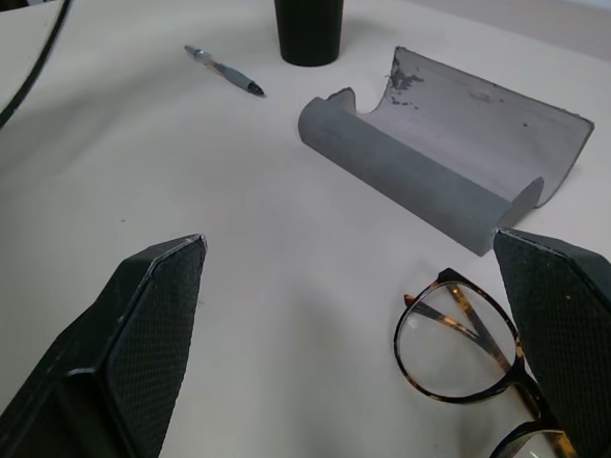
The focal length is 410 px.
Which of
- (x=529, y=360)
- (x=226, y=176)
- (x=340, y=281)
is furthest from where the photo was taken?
(x=226, y=176)

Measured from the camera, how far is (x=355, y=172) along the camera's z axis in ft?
0.879

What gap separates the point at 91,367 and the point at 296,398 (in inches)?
4.84

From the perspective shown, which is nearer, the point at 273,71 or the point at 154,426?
the point at 154,426

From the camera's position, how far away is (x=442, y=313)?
195 millimetres

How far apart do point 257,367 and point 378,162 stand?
5.57 inches

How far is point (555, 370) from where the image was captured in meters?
0.075

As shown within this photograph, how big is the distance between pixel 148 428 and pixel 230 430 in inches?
3.82

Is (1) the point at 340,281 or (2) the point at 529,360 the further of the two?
(1) the point at 340,281

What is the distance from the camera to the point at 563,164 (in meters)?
0.250

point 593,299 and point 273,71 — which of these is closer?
point 593,299

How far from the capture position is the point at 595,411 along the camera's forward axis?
0.065 metres

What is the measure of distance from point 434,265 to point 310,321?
0.076 m

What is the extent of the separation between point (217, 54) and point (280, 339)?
34.9 cm

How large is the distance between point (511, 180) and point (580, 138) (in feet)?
0.158

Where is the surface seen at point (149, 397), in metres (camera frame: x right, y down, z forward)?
(-0.026, 0.028, 0.068)

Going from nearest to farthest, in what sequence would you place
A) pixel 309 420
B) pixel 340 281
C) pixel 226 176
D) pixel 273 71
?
1. pixel 309 420
2. pixel 340 281
3. pixel 226 176
4. pixel 273 71

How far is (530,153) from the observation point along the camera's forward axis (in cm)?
26.2

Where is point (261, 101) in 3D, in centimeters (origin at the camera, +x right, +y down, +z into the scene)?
(-3.8, -11.1, 35.4)

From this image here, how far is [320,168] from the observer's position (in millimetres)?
282

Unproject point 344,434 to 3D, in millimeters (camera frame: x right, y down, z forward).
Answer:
(15, 78, 155)

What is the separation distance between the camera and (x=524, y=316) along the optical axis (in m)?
0.086

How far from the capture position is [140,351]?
0.065 m
